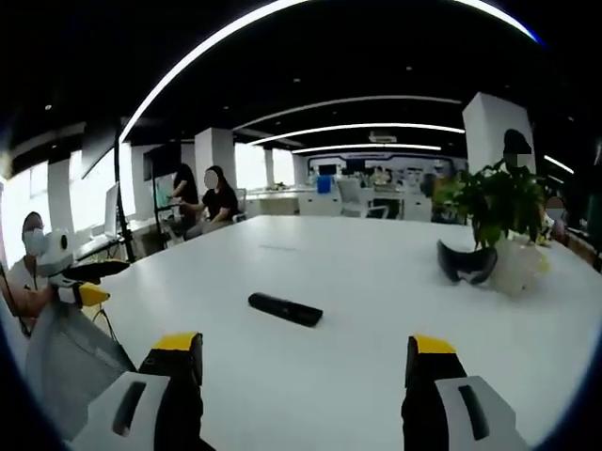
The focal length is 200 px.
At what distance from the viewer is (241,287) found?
437 mm

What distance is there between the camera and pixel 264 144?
4.917 meters

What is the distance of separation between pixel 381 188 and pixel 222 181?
7.836 feet

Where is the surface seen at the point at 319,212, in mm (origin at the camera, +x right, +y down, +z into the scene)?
(247, -392, 2788)

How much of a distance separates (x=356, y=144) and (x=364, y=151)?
295mm

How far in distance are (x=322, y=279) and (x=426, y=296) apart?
0.243 m

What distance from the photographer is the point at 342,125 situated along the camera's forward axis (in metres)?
3.934

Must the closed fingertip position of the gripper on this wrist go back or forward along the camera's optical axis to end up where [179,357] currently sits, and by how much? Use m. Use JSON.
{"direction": "back", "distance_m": 0.057}

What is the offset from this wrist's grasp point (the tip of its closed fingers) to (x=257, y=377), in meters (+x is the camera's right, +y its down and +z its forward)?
(-0.069, 0.121, 0.080)

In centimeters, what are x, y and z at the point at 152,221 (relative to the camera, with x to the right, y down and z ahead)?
(-171.4, -22.2, 181.4)

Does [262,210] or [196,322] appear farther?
[262,210]

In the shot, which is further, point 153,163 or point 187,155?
point 187,155

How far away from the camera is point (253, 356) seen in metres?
0.243

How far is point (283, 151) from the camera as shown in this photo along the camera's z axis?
502.8 cm

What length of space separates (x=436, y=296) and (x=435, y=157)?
561.9cm

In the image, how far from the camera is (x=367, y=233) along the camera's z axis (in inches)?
31.72

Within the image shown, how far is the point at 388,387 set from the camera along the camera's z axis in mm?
174

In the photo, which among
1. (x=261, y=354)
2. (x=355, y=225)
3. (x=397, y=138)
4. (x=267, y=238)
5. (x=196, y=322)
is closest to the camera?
(x=261, y=354)

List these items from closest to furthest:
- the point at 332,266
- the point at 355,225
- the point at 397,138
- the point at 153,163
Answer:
the point at 332,266, the point at 355,225, the point at 153,163, the point at 397,138

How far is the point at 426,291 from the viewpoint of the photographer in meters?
0.356

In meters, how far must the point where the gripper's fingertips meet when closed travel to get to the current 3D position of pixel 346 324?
0.203

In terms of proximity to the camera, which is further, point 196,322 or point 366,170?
point 366,170

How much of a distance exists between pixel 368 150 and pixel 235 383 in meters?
5.725

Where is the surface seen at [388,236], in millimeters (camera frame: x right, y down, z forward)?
(349, -17, 755)

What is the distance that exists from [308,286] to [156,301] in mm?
369

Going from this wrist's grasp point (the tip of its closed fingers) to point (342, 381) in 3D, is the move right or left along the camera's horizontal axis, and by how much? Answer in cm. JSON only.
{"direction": "right", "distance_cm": 3.9}

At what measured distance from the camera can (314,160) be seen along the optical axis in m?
5.131
